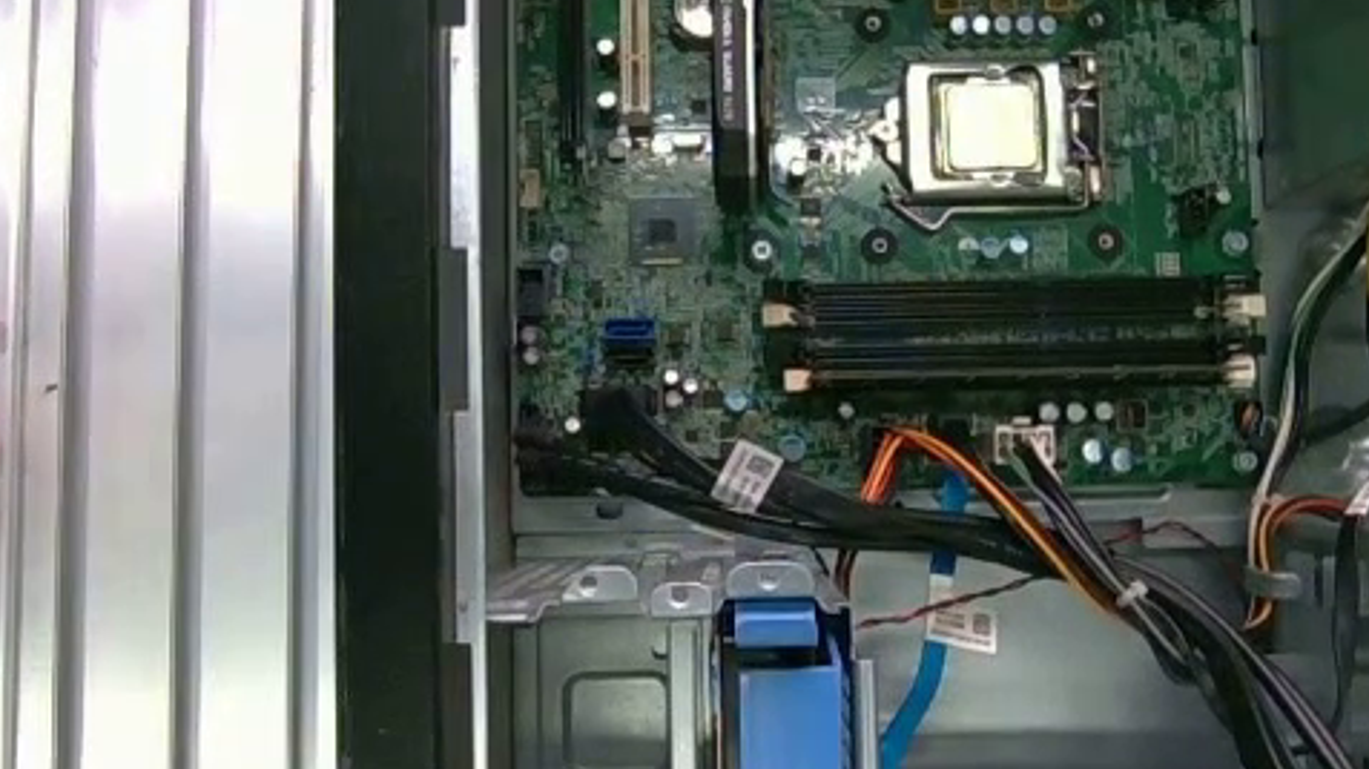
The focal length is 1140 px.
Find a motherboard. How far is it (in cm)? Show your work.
Pixel: (876, 153)
Opposite edges: (516, 125), (1245, 129)
Size in the image = sqrt((1245 - 516)^2 + (129 - 125)^2) = 729 px
Physical size: about 24.8 cm
Distance from the camera = focal length * physical size / size in the image = 1140 * 24.8 / 729 = 38.8 cm
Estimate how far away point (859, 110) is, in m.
0.385
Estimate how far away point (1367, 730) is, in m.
0.314
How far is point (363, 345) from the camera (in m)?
0.218
